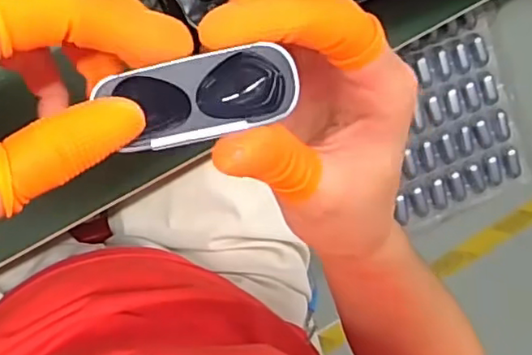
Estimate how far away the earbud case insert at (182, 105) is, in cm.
17.3
